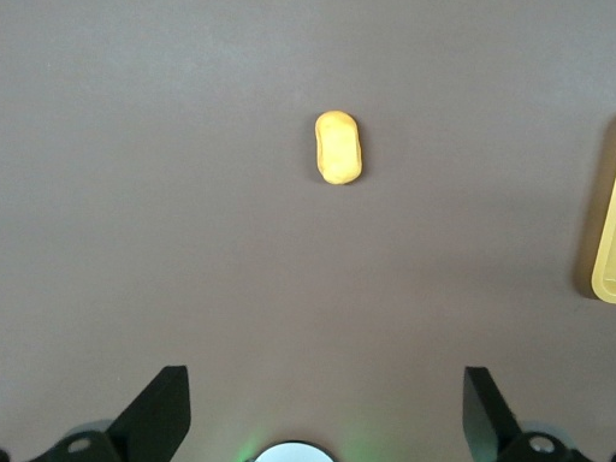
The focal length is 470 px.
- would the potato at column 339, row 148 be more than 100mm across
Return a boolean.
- False
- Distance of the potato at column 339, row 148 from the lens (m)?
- 0.583m
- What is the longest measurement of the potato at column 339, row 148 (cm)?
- 9.4cm
